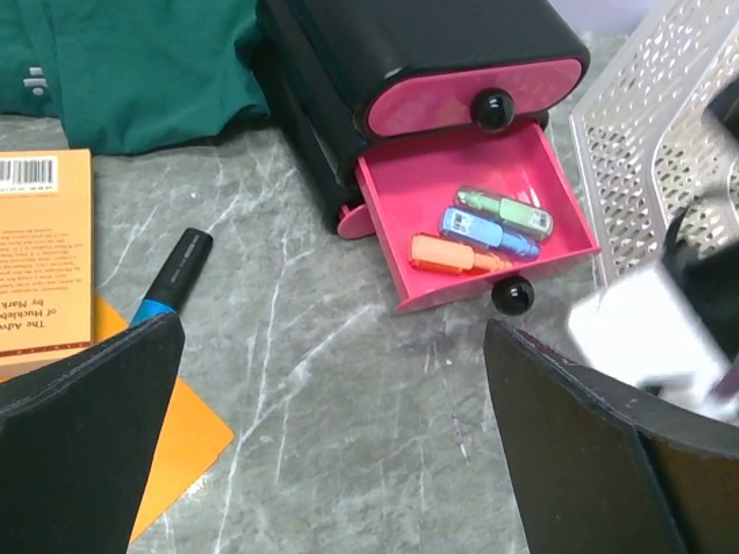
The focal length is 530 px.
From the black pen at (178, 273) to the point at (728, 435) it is 14.9 in.
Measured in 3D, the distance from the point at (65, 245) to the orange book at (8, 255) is 1.5 in.
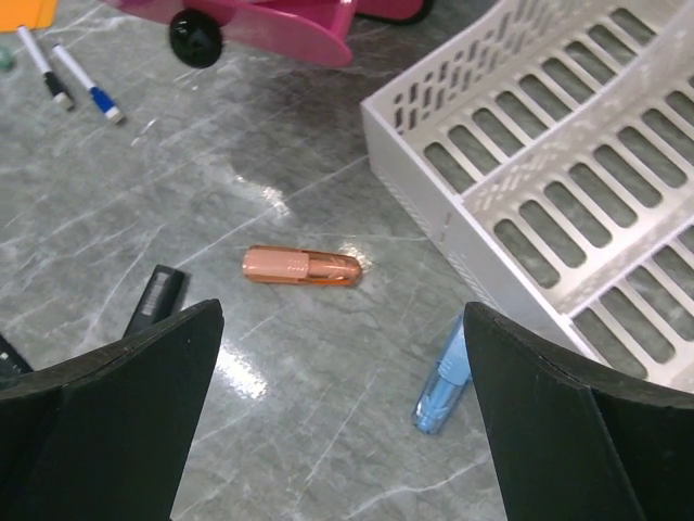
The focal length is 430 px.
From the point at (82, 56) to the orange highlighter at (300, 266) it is 12.1 in.
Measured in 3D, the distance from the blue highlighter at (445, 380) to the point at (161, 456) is 8.1 in.
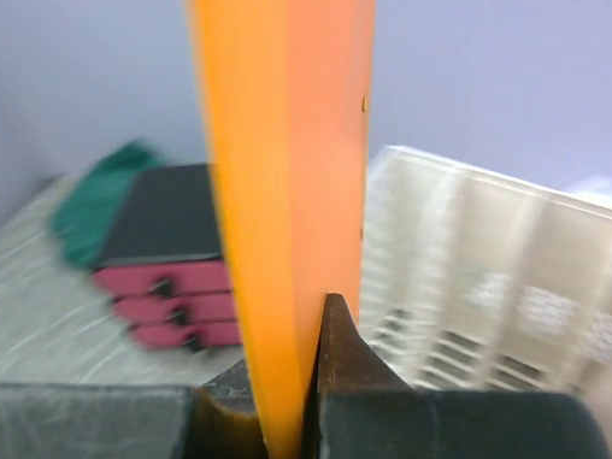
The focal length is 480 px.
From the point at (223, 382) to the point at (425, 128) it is 26.2 in.
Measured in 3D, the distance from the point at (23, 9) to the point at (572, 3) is 32.5 in.
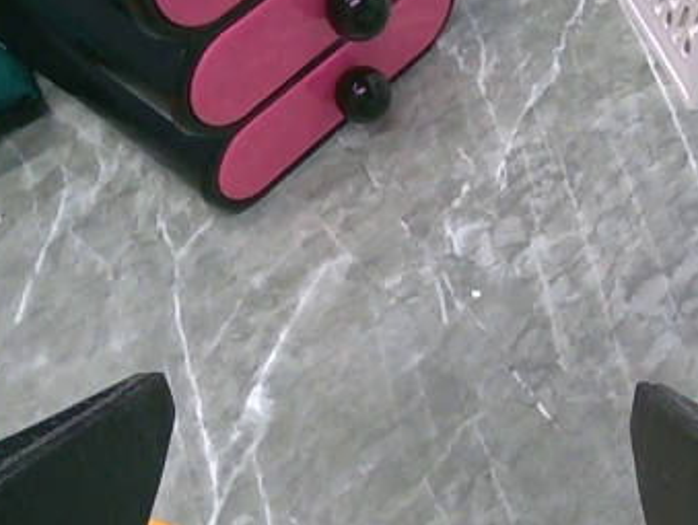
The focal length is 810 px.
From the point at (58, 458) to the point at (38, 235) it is 14.1 in.
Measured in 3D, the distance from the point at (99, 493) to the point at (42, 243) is 13.5 in.
